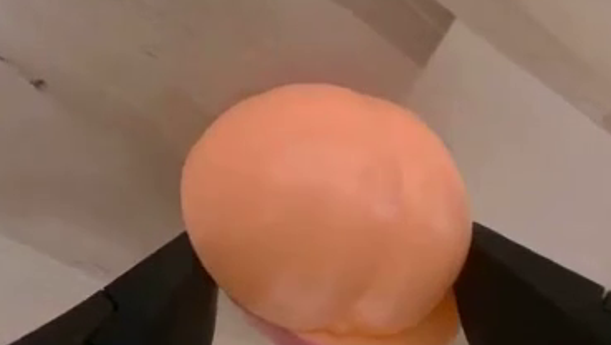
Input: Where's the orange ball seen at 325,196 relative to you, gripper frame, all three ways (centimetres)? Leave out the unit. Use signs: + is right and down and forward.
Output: -0.6, -2.2, -2.4
